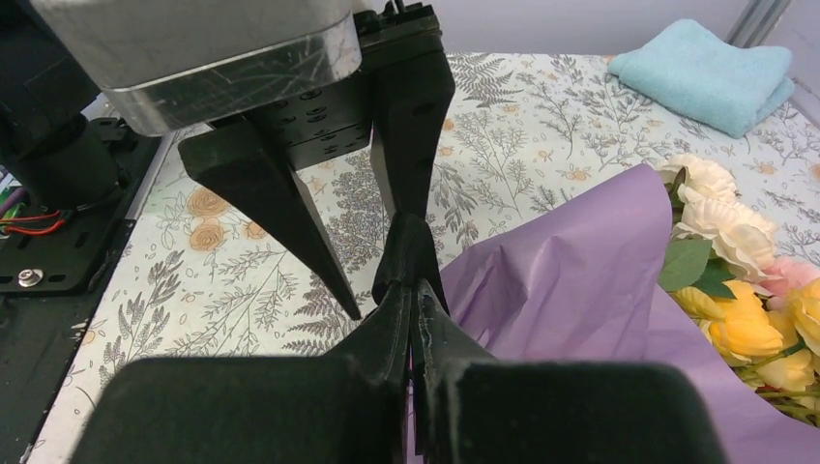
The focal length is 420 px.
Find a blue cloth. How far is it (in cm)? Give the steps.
Position in the image: (721, 82)
Opposite edges: (647, 44), (782, 102)
Size in pixels = √((782 − 647)² + (102 − 44)²) = 147 px
Real size ≈ 16.4 cm
Distance from the camera = focal length × real size / size in pixels = 420 × 16.4 / 147 = 46.9 cm
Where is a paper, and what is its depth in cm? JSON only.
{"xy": [556, 297], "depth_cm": 20.3}
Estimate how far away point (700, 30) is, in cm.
52.6
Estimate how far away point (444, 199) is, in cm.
37.4
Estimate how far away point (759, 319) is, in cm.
23.7
